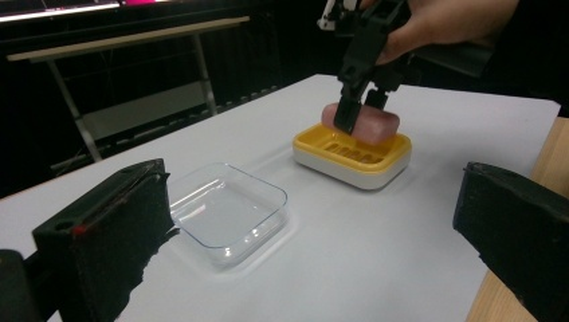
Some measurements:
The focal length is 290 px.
Comparing pixel column 326, row 163 with pixel column 212, row 158, the nearer to the camera is pixel column 326, row 163.
The camera is separated from the soap bar at column 375, row 124 by thirty-one centimetres.
Pixel column 75, row 74 appears at a camera distance of one hundred seventy-three centimetres.
Pixel column 403, row 200 is at a depth of thirty-one centimetres.
From the viewpoint of this photo, pixel column 446, row 109 is fifty centimetres away.
In this photo, of pixel column 183, row 48 and pixel column 444, row 260, the one closer to the camera is pixel column 444, row 260.
The estimated distance from the soap bar at column 375, row 124 to pixel column 403, row 200 is nine centimetres.
